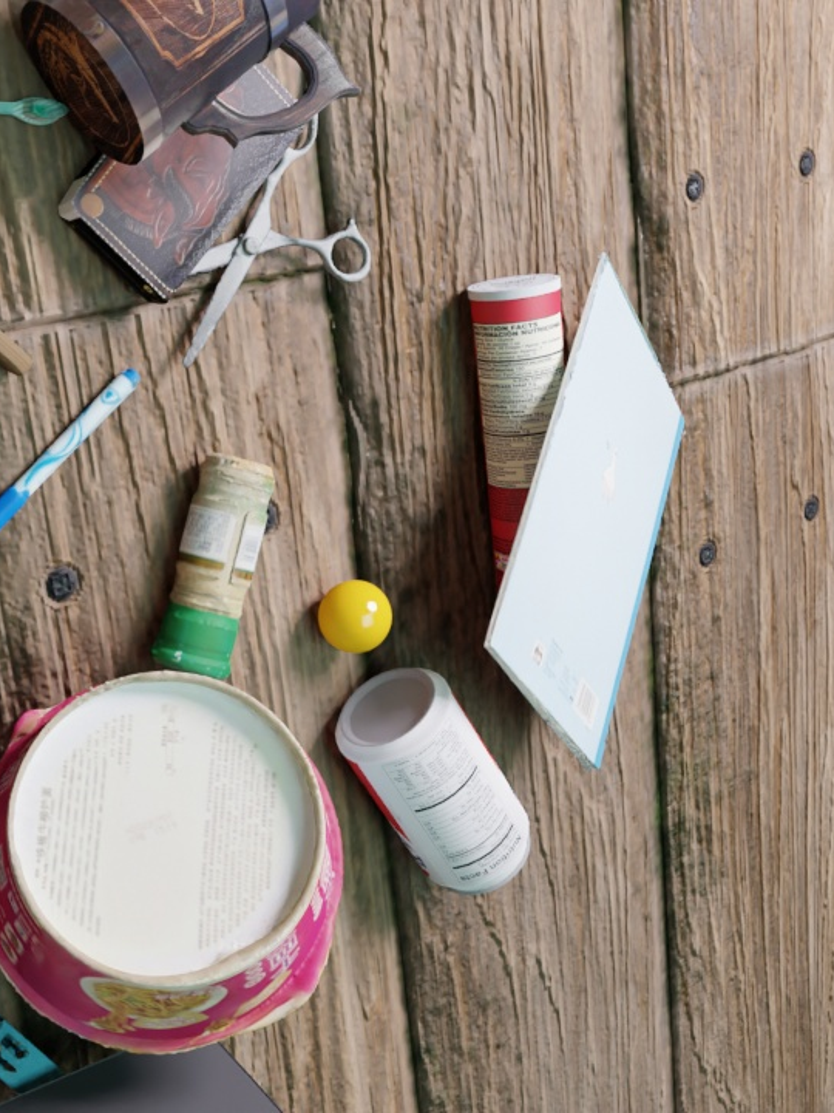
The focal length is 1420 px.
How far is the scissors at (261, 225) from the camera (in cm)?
71.2
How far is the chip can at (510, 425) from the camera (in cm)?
83.1
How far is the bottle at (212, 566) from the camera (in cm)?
71.6
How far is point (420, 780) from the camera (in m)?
0.780
